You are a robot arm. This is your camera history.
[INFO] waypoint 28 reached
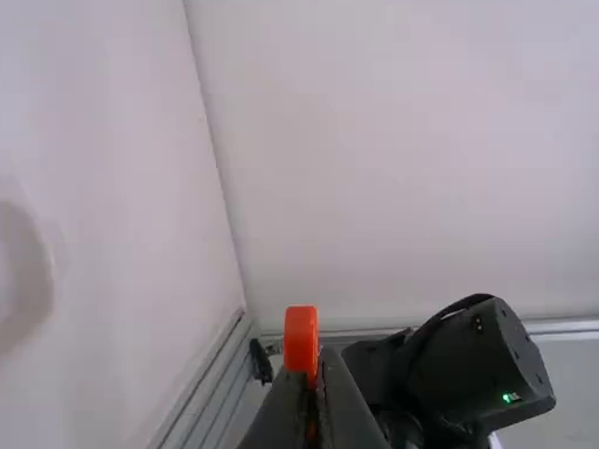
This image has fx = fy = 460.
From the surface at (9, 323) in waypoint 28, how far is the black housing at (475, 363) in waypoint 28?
About 41.0 cm

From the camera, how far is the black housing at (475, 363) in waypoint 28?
About 23.5 cm

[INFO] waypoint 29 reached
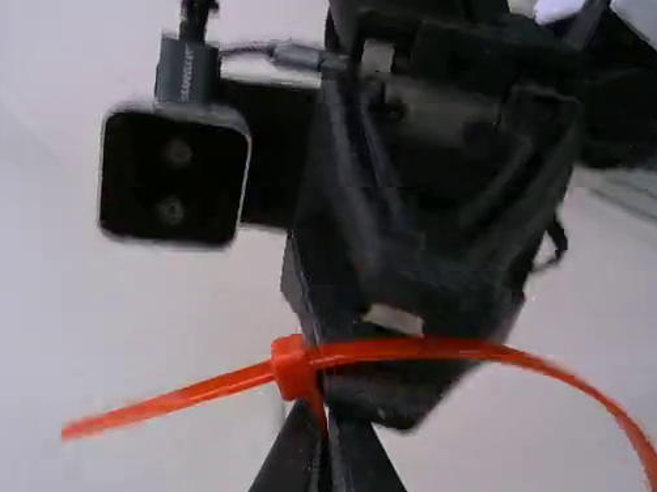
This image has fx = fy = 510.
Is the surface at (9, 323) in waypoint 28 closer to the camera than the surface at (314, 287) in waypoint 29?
No

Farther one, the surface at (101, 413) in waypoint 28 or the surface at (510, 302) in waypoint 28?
The surface at (510, 302) in waypoint 28

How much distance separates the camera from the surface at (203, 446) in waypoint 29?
About 73.8 cm

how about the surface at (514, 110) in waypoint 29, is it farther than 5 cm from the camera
Yes

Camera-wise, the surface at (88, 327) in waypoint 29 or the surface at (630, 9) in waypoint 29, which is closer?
The surface at (630, 9) in waypoint 29

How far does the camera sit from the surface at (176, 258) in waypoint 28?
About 77.5 cm

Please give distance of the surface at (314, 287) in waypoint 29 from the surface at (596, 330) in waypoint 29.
About 64.2 cm

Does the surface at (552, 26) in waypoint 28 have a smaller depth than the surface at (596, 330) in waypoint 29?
No

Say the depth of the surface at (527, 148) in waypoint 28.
About 85.0 cm

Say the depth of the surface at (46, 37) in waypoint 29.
About 77.1 cm

